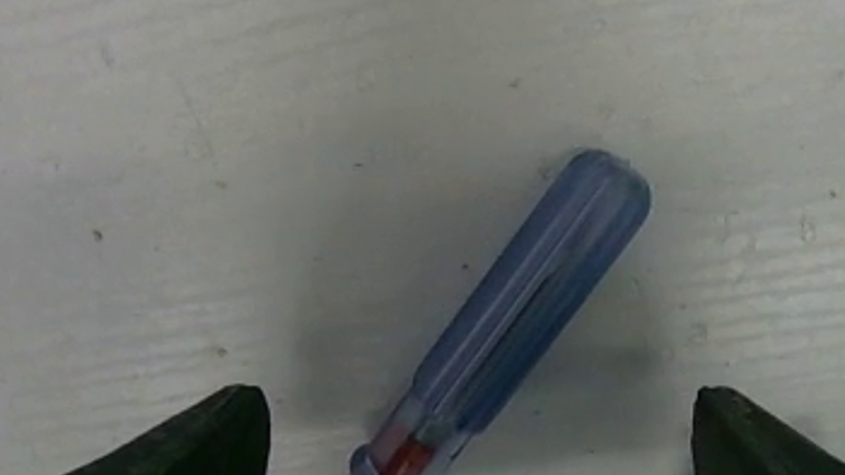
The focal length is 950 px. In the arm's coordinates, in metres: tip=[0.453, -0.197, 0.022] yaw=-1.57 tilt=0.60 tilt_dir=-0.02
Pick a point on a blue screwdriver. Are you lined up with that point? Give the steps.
Blue screwdriver: pixel (595, 203)
Where the gripper would land, going straight down: (475, 403)
Gap right in the image ≈ 0.018 m
Gap up in the image ≈ 0.031 m
Image right, in the arm's axes = (cos(yaw), sin(yaw)) = (cos(-1.57), sin(-1.57)) = (0.001, -1.000)
Image up, in the arm's axes = (-sin(yaw), cos(yaw)) = (1.000, 0.001)
Move = gap right · image right + gap up · image up = 0.018 · (0.001, -1.000) + 0.031 · (1.000, 0.001) = (0.031, -0.018) m
New position = tip + move = (0.453, -0.197) + (0.031, -0.018) = (0.484, -0.215) m
Distance to move = √(0.031² + (-0.018)²) = 0.036 m
Lined up (within 0.02 m)? 0.036 ≥ 0.02, so no
